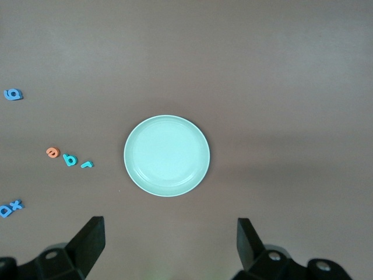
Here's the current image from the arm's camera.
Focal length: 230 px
Query: How far must you still advance to be level with the pale green plate at 167,155? Roughly is fine. Spell it out.
Result: thirty-eight centimetres
Query: Where does the pale green plate at 167,155 sit laterally compared with the fingertips? Roughly is fine. Spell it out.
Result: three centimetres left
